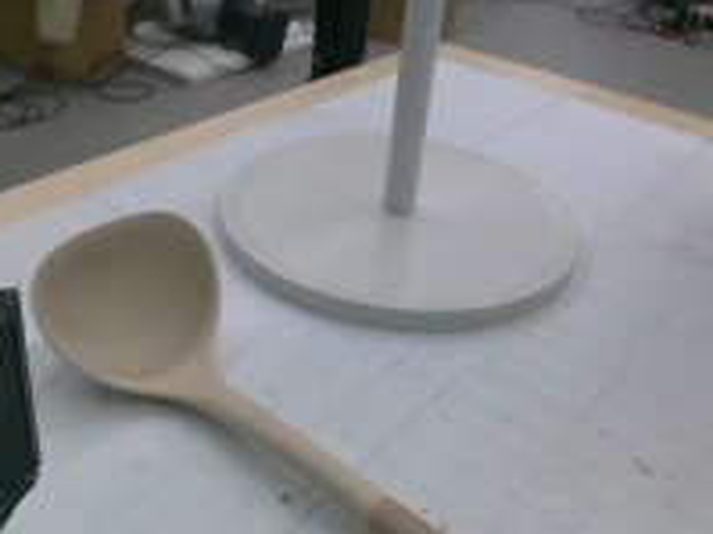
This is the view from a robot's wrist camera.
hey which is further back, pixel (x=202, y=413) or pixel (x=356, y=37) Pixel (x=356, y=37)
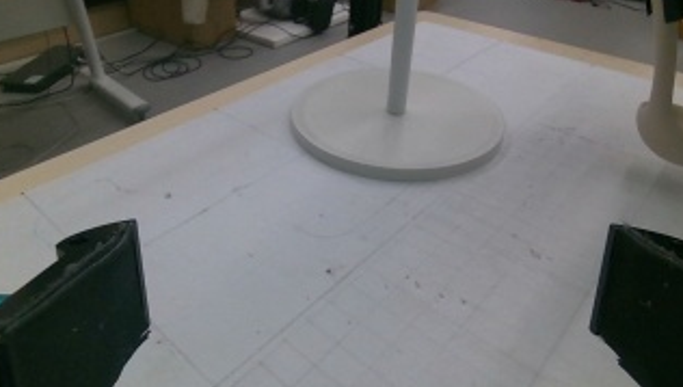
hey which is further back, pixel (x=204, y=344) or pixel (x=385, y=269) Pixel (x=385, y=269)
